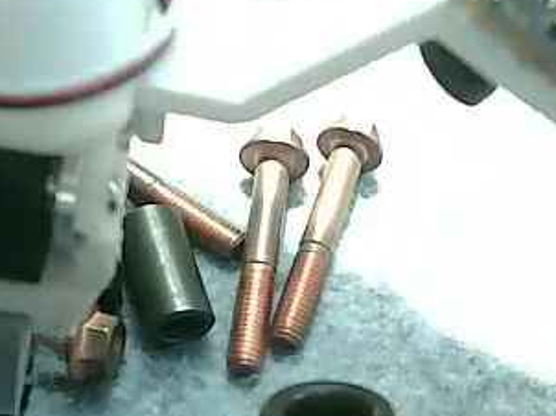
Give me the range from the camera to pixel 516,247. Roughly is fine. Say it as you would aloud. nine inches
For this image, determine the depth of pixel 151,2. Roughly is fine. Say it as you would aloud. five inches
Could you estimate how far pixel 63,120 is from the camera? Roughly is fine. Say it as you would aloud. four inches
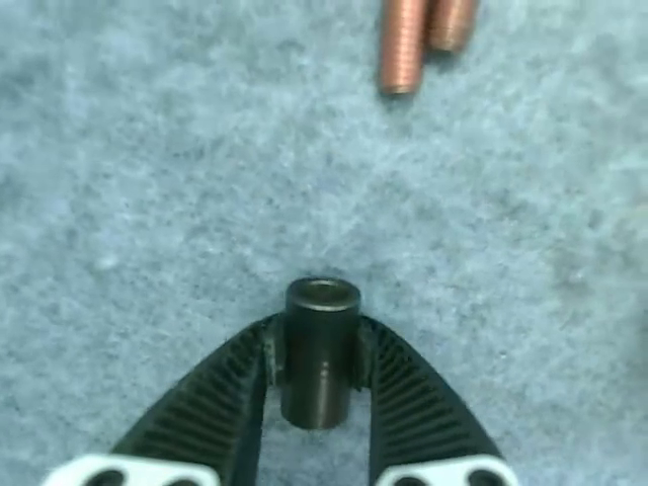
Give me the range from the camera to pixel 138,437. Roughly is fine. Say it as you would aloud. three inches
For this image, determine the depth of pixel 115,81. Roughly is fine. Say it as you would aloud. four inches
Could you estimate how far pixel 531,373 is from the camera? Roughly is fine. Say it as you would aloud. five inches
